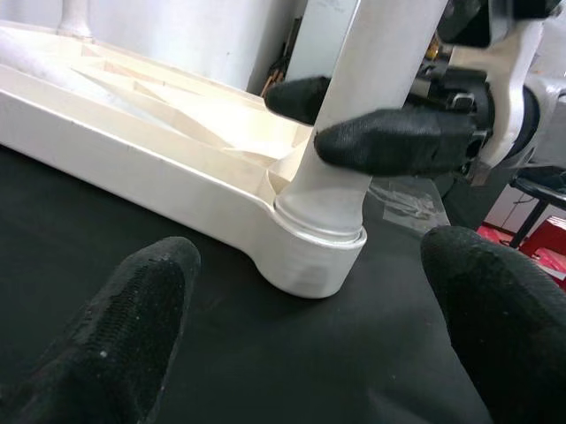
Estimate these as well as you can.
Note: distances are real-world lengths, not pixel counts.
The spot at pixel x=125, y=325 and the spot at pixel x=513, y=90: distance?
19.4 cm
distance from camera to the spot at pixel x=125, y=325?
6.3 cm
Let me know how far beyond the spot at pixel x=328, y=402 the spot at pixel x=126, y=192 sits along the viewing direction.
7.5 cm
Let me know the depth of the spot at pixel x=462, y=316.
7.9 cm
Distance, the spot at pixel x=301, y=329 to the spot at pixel x=126, y=192?
13.8 cm
Say the depth of the spot at pixel x=176, y=330.
8.3 cm
